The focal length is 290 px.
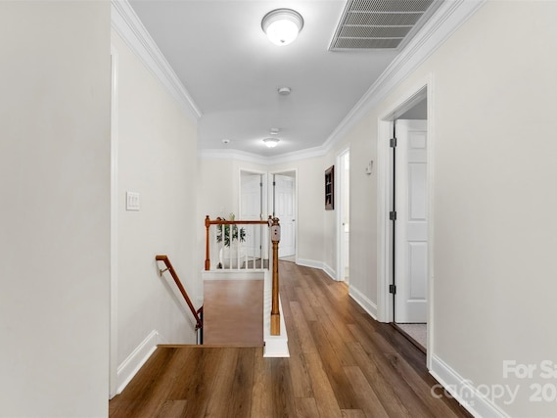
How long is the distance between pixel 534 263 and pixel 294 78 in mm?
2428

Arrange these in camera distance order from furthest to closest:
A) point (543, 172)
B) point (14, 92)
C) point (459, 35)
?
point (459, 35)
point (543, 172)
point (14, 92)

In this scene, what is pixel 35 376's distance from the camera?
463 mm

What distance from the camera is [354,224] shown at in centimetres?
395

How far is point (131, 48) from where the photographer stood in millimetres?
2099

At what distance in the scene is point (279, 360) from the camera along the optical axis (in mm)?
2207

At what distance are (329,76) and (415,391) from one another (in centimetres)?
267

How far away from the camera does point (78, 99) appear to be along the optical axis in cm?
59

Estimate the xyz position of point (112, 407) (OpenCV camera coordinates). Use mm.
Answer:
(-945, 1133, 1712)

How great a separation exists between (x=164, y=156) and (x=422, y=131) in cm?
256

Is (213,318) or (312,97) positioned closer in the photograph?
(312,97)

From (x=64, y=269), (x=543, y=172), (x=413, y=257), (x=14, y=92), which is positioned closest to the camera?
(x=14, y=92)

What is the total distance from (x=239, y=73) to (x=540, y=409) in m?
3.07

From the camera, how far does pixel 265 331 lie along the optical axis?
2.47m

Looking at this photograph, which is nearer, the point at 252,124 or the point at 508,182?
the point at 508,182

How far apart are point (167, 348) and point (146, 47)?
93.6 inches

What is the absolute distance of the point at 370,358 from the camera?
2235mm

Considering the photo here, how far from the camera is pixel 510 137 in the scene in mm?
1407

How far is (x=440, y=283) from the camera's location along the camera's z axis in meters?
1.96

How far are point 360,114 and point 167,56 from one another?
2.24m

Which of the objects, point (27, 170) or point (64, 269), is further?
point (64, 269)

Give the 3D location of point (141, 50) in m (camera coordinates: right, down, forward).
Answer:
(-1.02, -1.18, 2.22)

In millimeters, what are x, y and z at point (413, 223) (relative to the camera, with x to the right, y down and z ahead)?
(1402, 152, 2971)
